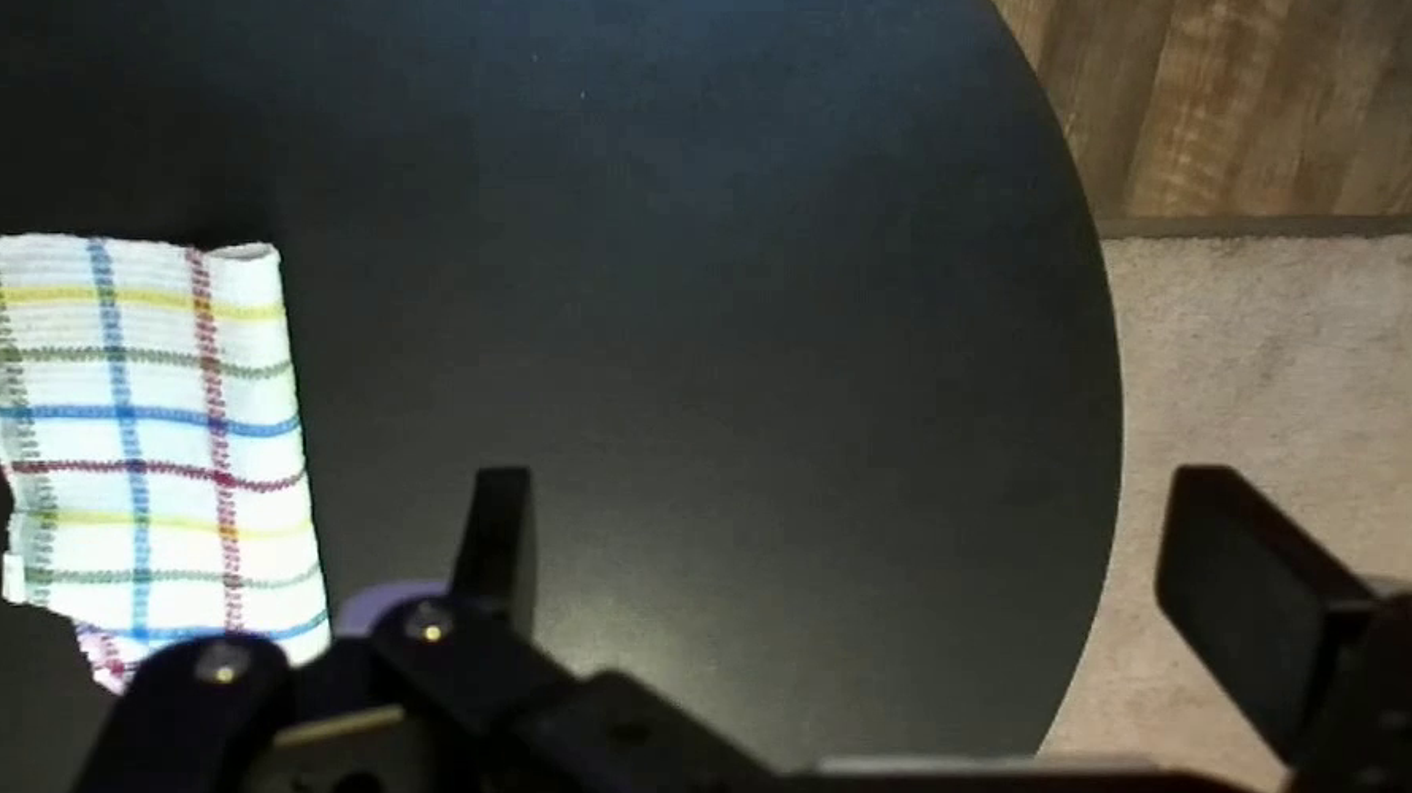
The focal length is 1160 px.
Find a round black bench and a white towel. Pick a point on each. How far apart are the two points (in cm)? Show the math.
Round black bench: at (727, 308), depth ≈ 56.5 cm
White towel: at (149, 444), depth ≈ 53.0 cm
Difference in the image plane ≈ 27.3 cm
Depth difference = 56.5 - 53.0 = 3.5 cm
Straight-line distance = √(difference in the image plane² + depth difference²) = √(27.3² + 3.5²) = 27.5 cm
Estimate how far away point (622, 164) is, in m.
0.521
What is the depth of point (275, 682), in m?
0.107
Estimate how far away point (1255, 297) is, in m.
1.614
